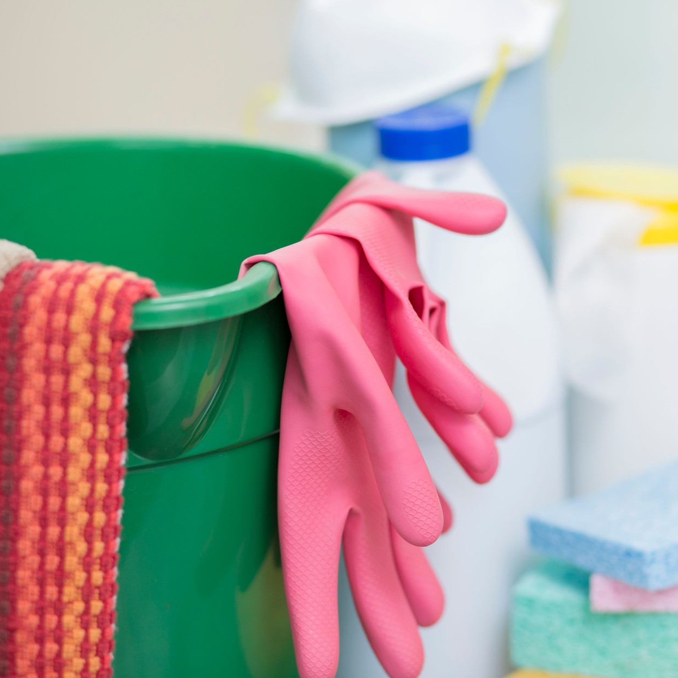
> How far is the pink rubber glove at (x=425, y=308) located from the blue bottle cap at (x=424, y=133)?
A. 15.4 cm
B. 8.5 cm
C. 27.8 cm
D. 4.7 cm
A
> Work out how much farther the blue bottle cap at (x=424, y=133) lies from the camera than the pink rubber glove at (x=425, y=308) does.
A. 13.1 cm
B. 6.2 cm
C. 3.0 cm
A
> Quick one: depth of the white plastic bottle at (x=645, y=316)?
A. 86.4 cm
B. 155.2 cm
A
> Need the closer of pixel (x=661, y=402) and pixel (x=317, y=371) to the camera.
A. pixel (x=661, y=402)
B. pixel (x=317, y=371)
B
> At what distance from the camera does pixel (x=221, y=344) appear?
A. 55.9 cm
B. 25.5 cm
A
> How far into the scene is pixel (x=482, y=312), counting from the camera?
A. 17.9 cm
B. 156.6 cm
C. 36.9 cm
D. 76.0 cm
D
